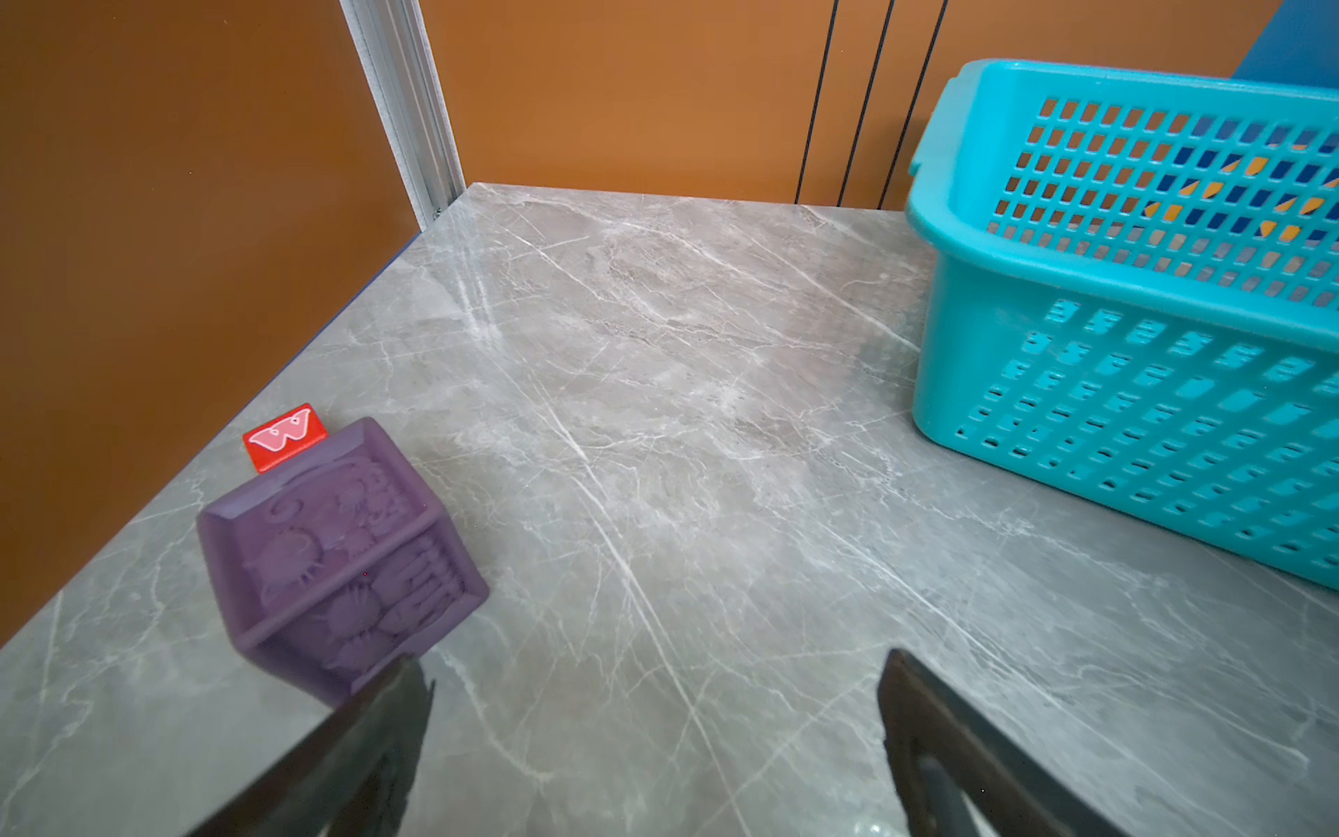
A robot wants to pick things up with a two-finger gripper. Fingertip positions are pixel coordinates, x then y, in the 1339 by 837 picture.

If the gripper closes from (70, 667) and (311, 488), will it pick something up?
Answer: No

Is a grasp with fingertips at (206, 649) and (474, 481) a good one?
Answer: Yes

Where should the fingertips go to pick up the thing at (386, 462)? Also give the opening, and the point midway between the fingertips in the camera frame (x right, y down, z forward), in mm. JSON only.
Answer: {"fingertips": [[282, 723], [421, 457]], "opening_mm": 88, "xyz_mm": [-98, 49, 159]}

